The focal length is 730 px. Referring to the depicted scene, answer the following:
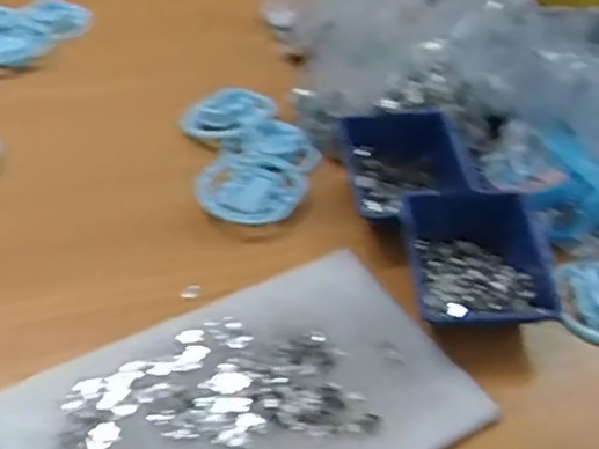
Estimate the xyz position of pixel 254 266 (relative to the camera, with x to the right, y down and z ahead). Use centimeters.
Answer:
(-4.1, 3.9, 67.6)

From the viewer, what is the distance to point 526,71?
755 millimetres

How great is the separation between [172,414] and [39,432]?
9.3cm

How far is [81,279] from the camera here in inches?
25.63

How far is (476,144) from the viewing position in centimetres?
76.2

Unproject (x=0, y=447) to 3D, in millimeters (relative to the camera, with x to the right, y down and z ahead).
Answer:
(-210, 157, 525)

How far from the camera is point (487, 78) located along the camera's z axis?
33.51 inches

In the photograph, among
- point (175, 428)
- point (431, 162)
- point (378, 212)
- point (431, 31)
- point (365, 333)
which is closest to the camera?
point (175, 428)

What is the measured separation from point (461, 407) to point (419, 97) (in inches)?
14.20

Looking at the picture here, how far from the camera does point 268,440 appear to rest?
1.771 feet

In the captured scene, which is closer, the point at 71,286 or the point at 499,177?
the point at 71,286

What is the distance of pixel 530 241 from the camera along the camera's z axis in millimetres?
664

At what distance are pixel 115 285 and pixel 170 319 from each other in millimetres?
67

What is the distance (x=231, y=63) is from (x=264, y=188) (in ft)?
0.827

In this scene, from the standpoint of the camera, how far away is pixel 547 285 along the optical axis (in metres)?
0.628

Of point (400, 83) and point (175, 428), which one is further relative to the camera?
point (400, 83)

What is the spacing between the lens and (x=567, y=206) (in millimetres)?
705

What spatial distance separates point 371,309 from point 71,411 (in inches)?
10.01

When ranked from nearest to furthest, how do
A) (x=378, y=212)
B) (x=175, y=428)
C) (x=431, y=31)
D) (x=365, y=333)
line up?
(x=175, y=428), (x=365, y=333), (x=378, y=212), (x=431, y=31)

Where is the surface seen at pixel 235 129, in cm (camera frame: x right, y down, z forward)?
(-6.9, -10.4, 80.5)

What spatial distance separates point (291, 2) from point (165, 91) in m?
0.315

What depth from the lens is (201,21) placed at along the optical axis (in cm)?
97.0

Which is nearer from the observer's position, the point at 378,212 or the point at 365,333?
the point at 365,333
